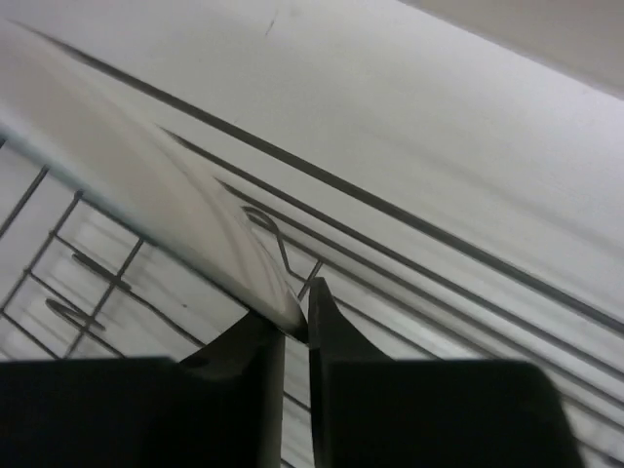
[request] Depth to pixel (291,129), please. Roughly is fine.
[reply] Maybe 27 cm.
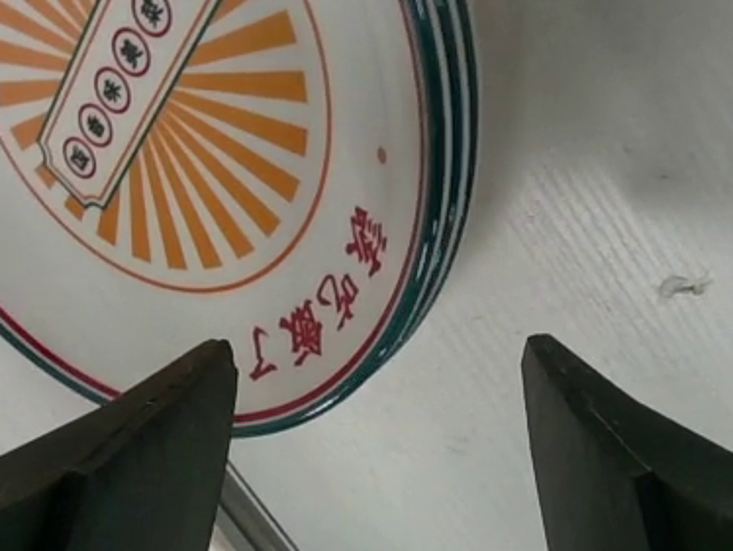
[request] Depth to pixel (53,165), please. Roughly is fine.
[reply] Maybe 23 cm.
